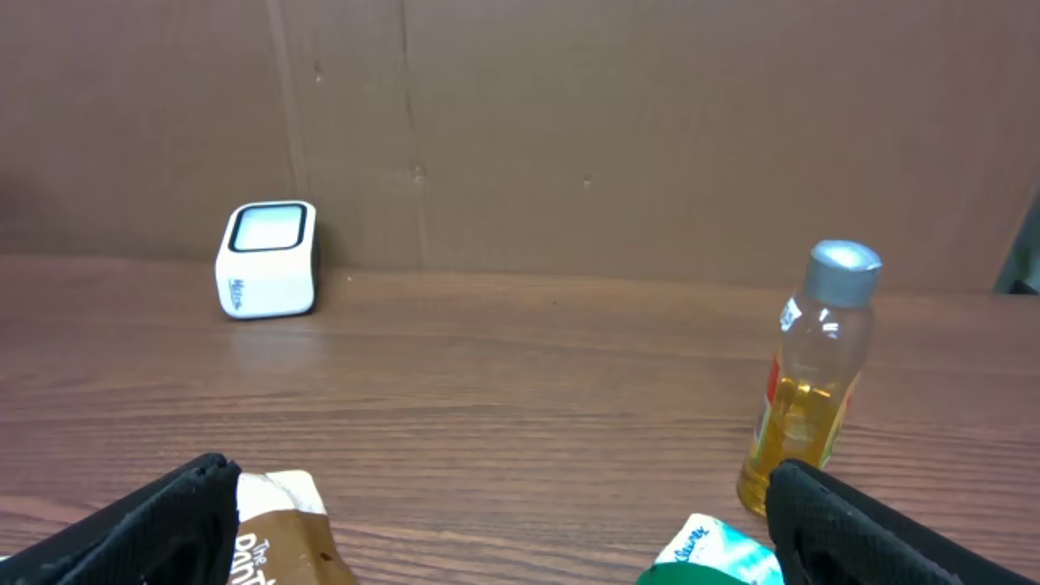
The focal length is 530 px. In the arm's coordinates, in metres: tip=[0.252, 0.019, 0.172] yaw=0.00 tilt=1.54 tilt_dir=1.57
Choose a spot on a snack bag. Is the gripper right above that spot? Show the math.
Snack bag: at (278, 528)
Going straight down, the gripper lands: below the picture
Gap right in the picture ~ -0.125 m
Gap up in the picture ~ 0.122 m
Picture right, in the arm's axes = (cos(yaw), sin(yaw)) = (cos(0.00), sin(0.00)) = (1.000, 0.000)
Picture up, in the arm's axes = (-sin(yaw), cos(yaw)) = (0.000, 1.000)
Move = gap right * picture right + gap up * picture up = -0.125 * (1.000, 0.000) + 0.122 * (0.000, 1.000) = (-0.125, 0.122) m
Goal = tip + move = (0.252, 0.019) + (-0.125, 0.122) = (0.127, 0.141) m
Distance to move = sqrt((-0.125)**2 + 0.122**2) = 0.175 m
Lined up (within 0.02 m)? 0.175 >= 0.02, so no
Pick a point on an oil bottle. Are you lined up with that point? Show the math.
Oil bottle: at (808, 377)
Going straight down, the gripper lands: below the picture
Gap right in the picture ~ 0.153 m
Gap up in the picture ~ 0.158 m
Picture right, in the arm's axes = (cos(yaw), sin(yaw)) = (cos(0.00), sin(0.00)) = (1.000, 0.000)
Picture up, in the arm's axes = (-sin(yaw), cos(yaw)) = (0.000, 1.000)
Move = gap right * picture right + gap up * picture up = 0.153 * (1.000, 0.000) + 0.158 * (0.000, 1.000) = (0.153, 0.158) m
Goal = tip + move = (0.252, 0.019) + (0.153, 0.158) = (0.405, 0.177) m
Distance to move = sqrt(0.153**2 + 0.158**2) = 0.220 m
Lined up (within 0.02 m)? 0.220 >= 0.02, so no
